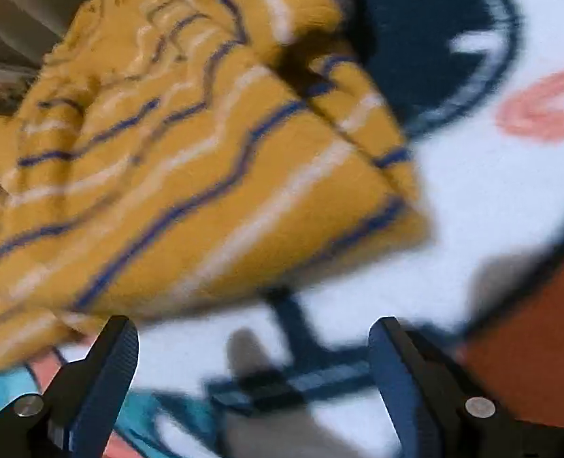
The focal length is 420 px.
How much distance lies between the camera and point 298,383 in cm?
13.4

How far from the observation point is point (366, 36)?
14.8cm

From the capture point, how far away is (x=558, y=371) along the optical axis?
8.8 centimetres

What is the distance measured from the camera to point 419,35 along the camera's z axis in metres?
0.134

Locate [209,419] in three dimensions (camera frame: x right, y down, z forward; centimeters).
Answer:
(-2.8, 7.5, 15.1)

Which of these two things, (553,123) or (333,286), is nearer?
(553,123)

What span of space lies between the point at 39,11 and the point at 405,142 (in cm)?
41.9

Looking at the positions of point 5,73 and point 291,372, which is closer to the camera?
point 291,372

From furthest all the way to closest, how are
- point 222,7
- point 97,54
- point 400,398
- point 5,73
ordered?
point 5,73, point 97,54, point 222,7, point 400,398

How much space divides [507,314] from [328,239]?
55 mm

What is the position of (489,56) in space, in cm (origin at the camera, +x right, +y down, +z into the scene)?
(6.9, -5.5, 11.6)

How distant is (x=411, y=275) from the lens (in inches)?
4.73

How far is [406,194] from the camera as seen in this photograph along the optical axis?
0.119 meters

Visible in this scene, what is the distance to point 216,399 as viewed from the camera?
152 mm

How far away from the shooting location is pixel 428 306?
0.377 feet

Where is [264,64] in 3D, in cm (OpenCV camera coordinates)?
(-0.5, -5.8, 13.9)

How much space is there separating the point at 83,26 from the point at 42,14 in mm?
111

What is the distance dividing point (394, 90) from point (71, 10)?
39.2 centimetres

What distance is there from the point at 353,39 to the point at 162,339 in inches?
5.92

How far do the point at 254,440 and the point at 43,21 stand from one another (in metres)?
0.449

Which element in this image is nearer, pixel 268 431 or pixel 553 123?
pixel 553 123

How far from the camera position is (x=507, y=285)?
102 millimetres

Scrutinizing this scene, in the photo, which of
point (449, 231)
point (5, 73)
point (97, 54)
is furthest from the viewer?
point (5, 73)
